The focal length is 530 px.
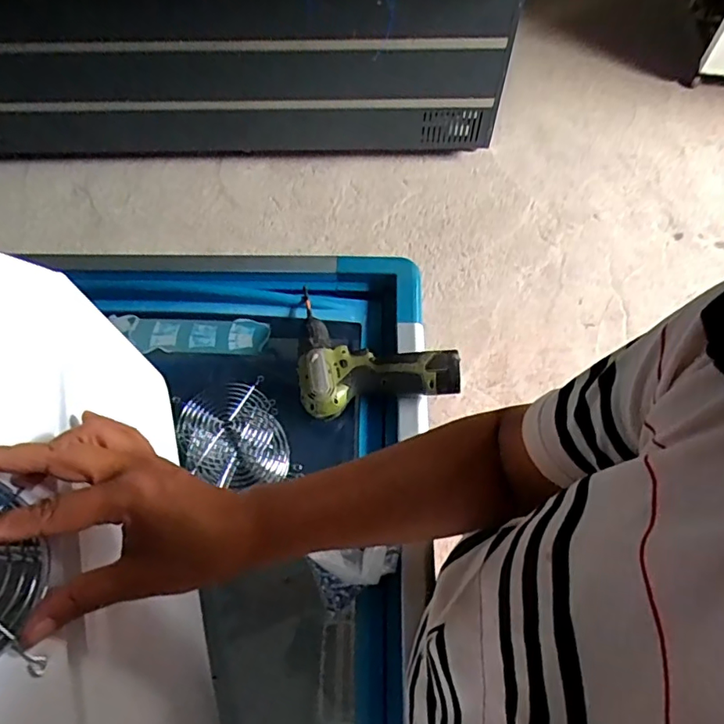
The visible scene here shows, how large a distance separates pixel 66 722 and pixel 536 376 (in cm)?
151.6

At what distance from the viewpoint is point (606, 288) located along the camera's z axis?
178.3 centimetres

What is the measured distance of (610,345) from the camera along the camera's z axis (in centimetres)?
165.3

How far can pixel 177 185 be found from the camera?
1988 mm

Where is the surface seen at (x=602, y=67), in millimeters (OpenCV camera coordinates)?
(1026, -1257, 2273)

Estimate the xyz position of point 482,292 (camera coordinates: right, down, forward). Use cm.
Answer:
(40.6, -23.4, 180.3)

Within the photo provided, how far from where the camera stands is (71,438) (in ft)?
1.042

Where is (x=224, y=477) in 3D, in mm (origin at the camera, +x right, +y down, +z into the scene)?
(-157, 132, 608)

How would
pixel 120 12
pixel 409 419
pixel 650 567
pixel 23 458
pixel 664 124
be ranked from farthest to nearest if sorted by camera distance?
pixel 664 124 > pixel 120 12 > pixel 409 419 > pixel 23 458 > pixel 650 567

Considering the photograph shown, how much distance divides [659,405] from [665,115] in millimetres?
2371

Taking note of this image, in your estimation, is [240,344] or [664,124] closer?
[240,344]

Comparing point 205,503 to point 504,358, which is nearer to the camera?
point 205,503

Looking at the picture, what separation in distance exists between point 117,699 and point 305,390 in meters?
0.372

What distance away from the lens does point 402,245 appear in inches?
74.19

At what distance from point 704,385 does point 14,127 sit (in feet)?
7.351

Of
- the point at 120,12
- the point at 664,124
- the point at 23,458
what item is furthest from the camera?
the point at 664,124

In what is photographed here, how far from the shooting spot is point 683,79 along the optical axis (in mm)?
2295

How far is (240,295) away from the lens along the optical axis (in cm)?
73.2

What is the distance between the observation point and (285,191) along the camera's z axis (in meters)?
1.948

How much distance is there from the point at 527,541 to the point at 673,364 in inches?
4.67

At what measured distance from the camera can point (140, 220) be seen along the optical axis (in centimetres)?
193.5

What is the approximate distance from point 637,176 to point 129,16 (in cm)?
176.2
